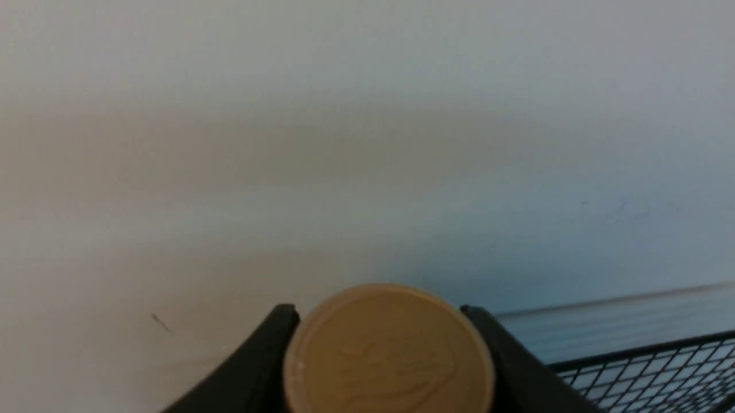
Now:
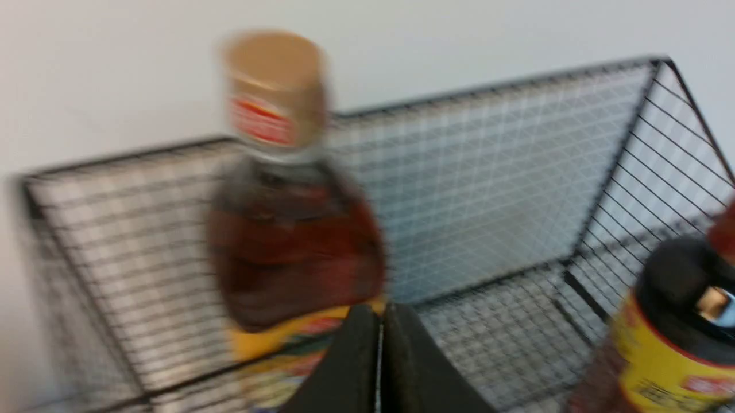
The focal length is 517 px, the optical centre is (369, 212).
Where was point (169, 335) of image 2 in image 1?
out of view
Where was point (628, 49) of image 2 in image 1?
out of view
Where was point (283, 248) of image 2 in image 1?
out of view
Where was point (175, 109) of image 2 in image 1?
hidden
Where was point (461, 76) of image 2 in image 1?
[596, 287]
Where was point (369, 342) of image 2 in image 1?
on the gripper
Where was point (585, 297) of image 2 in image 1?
out of view
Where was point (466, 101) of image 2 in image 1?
[591, 308]
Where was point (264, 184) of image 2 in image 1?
out of view
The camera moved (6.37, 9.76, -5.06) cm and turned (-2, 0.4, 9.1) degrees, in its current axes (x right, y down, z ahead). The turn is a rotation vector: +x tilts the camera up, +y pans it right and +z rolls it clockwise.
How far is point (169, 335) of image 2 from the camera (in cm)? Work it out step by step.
In image 1: out of view, so can't triangulate
Estimated depth: about 37.1 cm
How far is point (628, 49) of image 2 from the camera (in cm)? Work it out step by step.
In image 1: out of view, so can't triangulate
Estimated depth: about 37.4 cm
